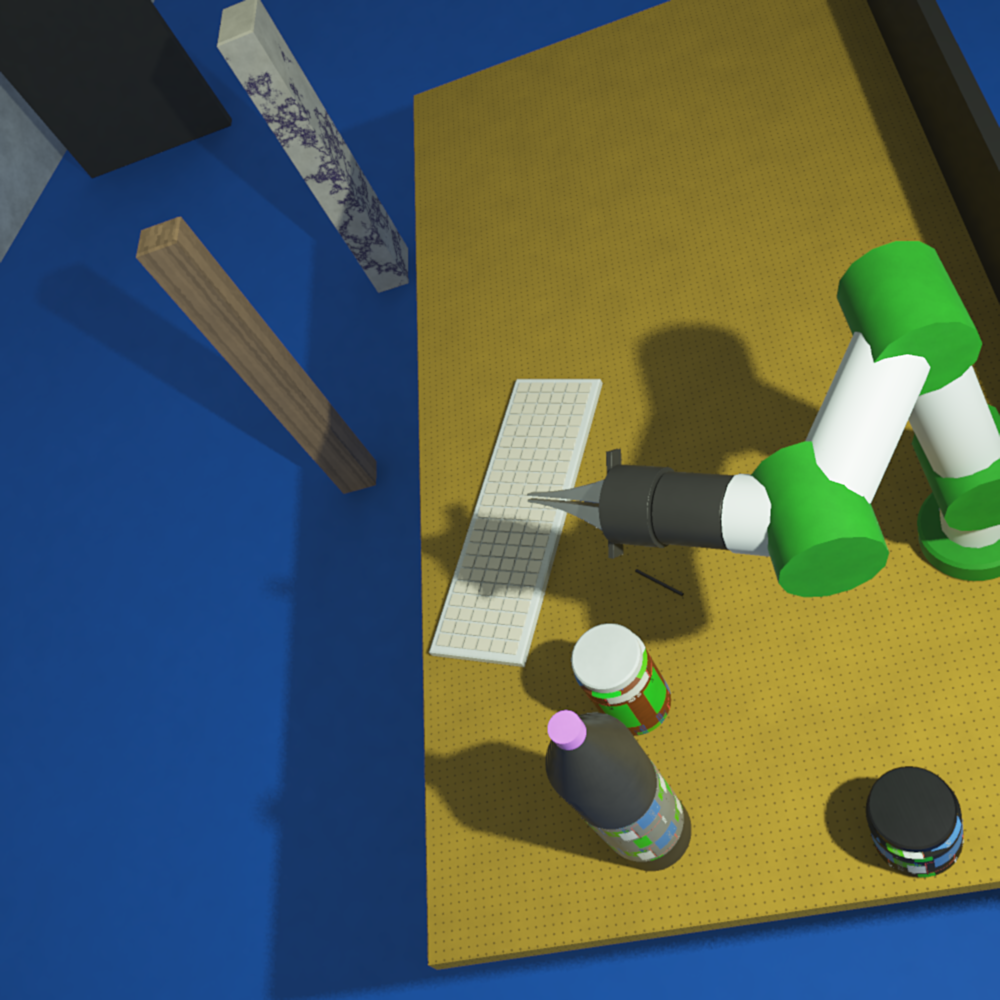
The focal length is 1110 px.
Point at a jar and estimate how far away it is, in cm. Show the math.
Location: (915, 821)
Edge pixels: (899, 767), (933, 875)
Size in pixels = sqrt((933 - 899)^2 + (875 - 767)^2) = 113 px
Actual size ≈ 11.1 cm
Depth = focal length * actual size / size in pixels = 1110 * 11.1 / 113 = 109.0 cm
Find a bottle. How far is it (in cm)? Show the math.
Location: (617, 789)
Edge pixels: (583, 819), (648, 757)
Size in pixels = sqrt((648 - 583)^2 + (819 - 757)^2) = 90 px
Actual size ≈ 8.4 cm
Depth = focal length * actual size / size in pixels = 1110 * 8.4 / 90 = 103.6 cm
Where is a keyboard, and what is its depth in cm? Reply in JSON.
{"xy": [514, 527], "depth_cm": 146.2}
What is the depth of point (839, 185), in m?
1.600
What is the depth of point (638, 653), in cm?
116.7
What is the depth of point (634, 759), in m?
1.003
